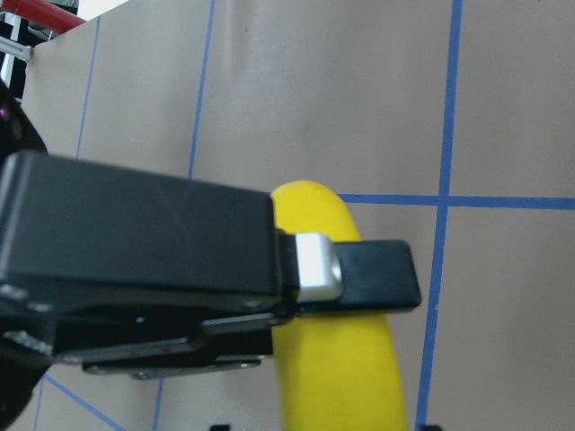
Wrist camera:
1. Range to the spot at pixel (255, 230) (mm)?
97
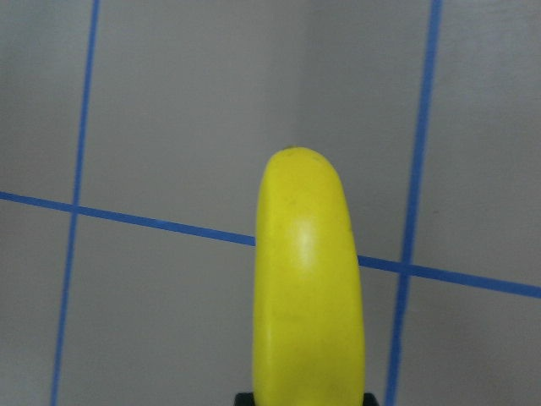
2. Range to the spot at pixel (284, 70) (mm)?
411
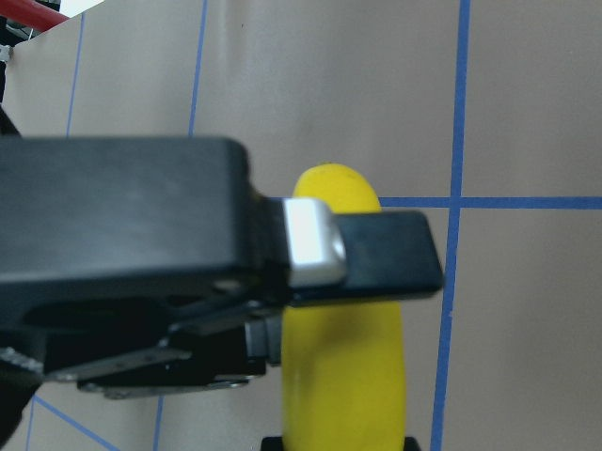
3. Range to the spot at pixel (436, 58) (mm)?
431
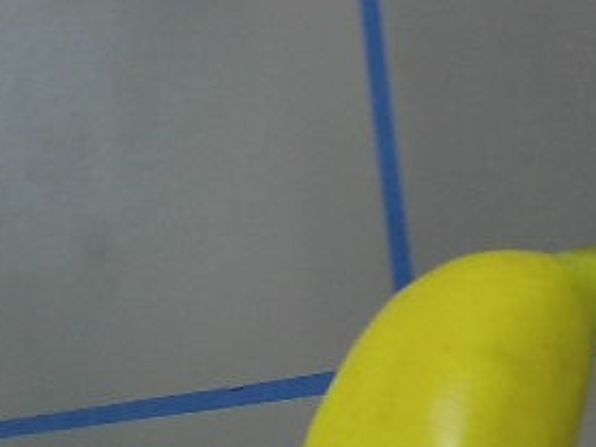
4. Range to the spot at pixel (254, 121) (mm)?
532
